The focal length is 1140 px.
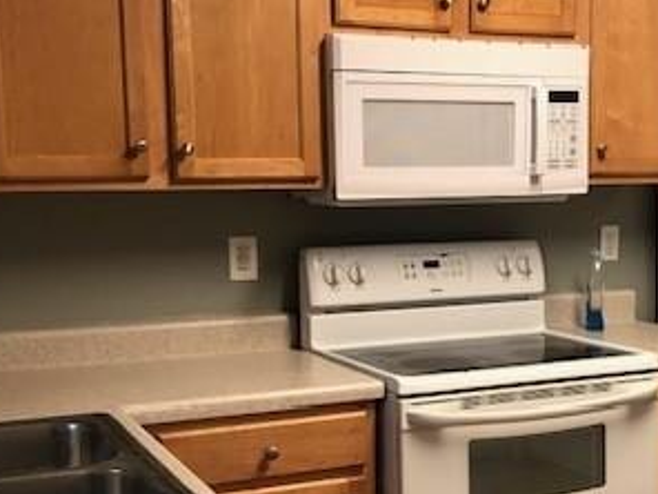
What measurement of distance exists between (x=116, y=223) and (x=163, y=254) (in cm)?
14

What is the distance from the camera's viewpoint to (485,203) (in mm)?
3302

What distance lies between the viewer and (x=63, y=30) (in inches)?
101

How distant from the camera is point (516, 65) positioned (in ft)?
9.49

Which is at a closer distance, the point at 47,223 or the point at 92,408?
the point at 92,408

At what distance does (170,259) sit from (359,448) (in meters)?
0.78

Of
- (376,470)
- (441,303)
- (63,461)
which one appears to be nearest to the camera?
(63,461)

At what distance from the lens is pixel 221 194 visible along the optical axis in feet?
9.99

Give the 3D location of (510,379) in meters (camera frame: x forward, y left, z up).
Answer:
(2.60, -0.42, -0.31)

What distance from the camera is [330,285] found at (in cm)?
299

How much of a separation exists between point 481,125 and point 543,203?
572 mm

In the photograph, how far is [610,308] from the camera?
3.44 metres

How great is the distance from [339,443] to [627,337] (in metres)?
1.04

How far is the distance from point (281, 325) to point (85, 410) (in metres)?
0.82

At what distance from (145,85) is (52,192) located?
354 mm

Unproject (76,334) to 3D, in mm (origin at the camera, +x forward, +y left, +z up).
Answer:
(2915, 622, -221)

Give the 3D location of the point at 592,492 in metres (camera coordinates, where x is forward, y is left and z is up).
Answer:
(2.71, -0.64, -0.60)

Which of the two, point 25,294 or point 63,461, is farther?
point 25,294

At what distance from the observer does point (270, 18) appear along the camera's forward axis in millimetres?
2724

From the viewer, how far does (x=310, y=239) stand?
313 cm

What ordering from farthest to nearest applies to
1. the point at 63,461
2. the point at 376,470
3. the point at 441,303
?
1. the point at 441,303
2. the point at 376,470
3. the point at 63,461

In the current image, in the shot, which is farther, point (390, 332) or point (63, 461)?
point (390, 332)

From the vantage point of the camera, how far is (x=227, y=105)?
2705 mm
